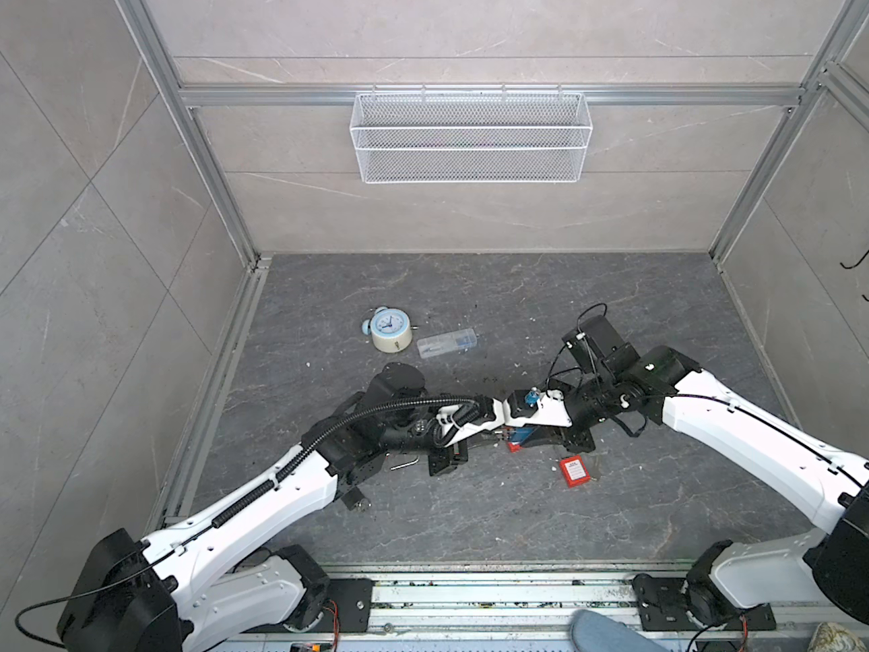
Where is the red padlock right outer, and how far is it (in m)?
(574, 471), 0.876 m
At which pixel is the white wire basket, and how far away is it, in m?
(516, 145), 0.956 m
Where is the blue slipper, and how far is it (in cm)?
(612, 647), 69.5 cm
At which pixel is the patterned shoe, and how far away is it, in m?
(833, 650), 0.689 m
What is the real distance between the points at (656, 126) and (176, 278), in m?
1.006
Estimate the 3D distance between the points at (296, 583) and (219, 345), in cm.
65.9
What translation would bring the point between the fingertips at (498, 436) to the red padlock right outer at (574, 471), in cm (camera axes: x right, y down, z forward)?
14.5, 10.4, 14.6
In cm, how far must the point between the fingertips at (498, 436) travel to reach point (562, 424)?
10.9
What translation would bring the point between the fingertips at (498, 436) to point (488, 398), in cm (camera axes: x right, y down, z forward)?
-2.1, -7.7, -10.0
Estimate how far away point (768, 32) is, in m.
0.869
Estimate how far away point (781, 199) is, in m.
1.053
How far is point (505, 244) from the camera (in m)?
1.263
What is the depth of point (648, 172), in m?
1.092
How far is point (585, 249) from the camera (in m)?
1.257
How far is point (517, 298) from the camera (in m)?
1.143
